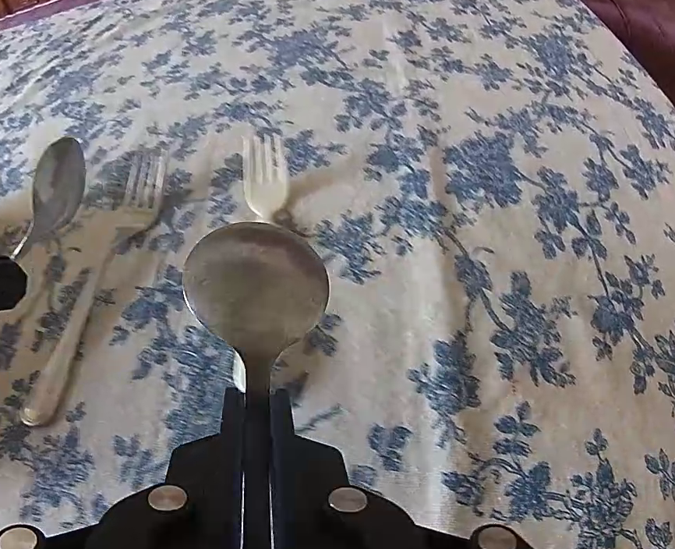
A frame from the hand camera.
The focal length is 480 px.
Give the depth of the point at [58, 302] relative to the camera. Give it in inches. Around 9.1 inches.
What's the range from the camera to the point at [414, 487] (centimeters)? Close to 16.9 centimeters.
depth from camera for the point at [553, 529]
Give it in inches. Looks like 6.0 inches.
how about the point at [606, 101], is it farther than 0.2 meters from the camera Yes
